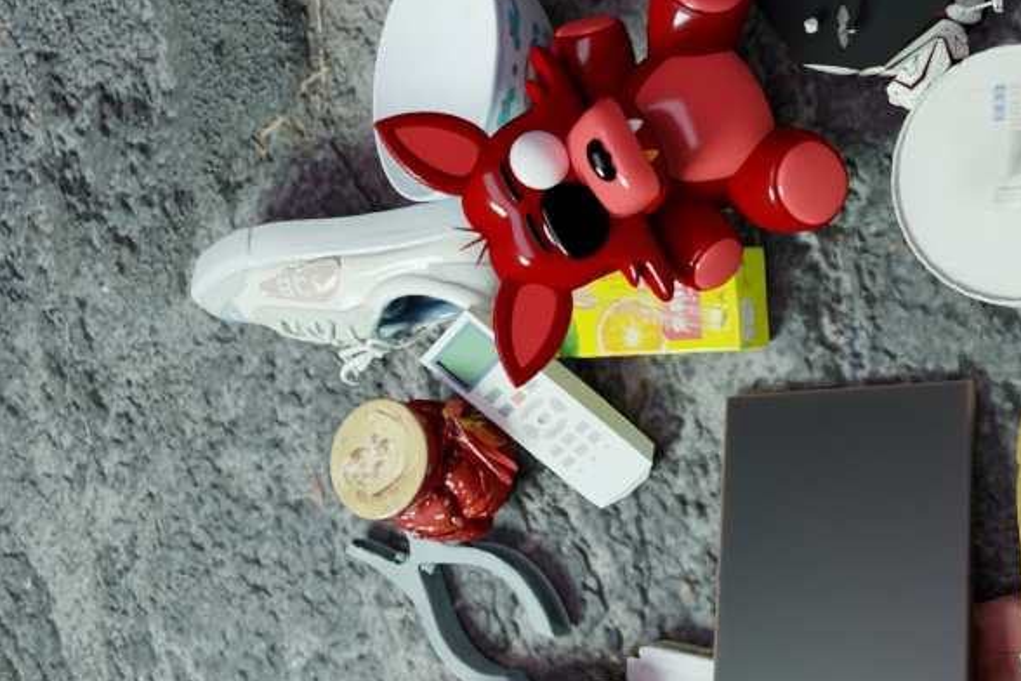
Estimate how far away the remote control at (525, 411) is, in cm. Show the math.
Edge pixels: (447, 326), (639, 486)
Physical size parallel to the image plane ≈ 14.4 cm
Apparent size = √((639 - 447)² + (486 - 326)²) = 250 px
Focal length ≈ 1590 px
Depth = focal length × physical size / apparent size = 1590 × 14.4 / 250 = 91.6 cm
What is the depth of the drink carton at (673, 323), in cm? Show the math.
Edge pixels: (572, 311), (767, 298)
Physical size parallel to the image plane ≈ 11.0 cm
Apparent size = √((767 - 572)² + (311 - 298)²) = 195 px
Depth = focal length × physical size / apparent size = 1590 × 11.0 / 195 = 89.7 cm
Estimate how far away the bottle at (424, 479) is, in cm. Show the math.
Edge pixels: (329, 470), (518, 470)
Physical size parallel to the image plane ≈ 11.1 cm
Apparent size = 518 - 329 = 189 px
Depth = focal length × physical size / apparent size = 1590 × 11.1 / 189 = 93.4 cm
